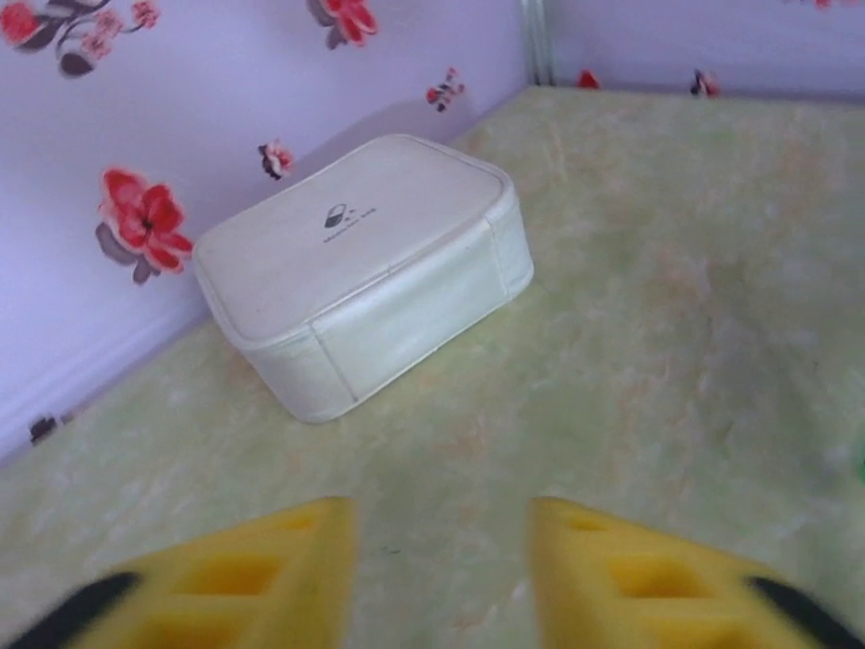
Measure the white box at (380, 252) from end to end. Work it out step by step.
Real size ≈ 25.1 cm
Edge pixels: (237, 348), (501, 172)
Apparent size = √((501 - 237)² + (348 - 172)²) = 317 px
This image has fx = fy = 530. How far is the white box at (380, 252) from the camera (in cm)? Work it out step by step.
Distance from the camera = focal length · real size / apparent size = 530 · 25.1 / 317 = 42.0 cm
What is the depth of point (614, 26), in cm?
70.3
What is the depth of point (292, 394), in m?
0.40
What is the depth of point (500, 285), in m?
0.44
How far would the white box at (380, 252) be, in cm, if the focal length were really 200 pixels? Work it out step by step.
Distance from the camera = focal length · real size / apparent size = 200 · 25.1 / 317 = 15.8 cm
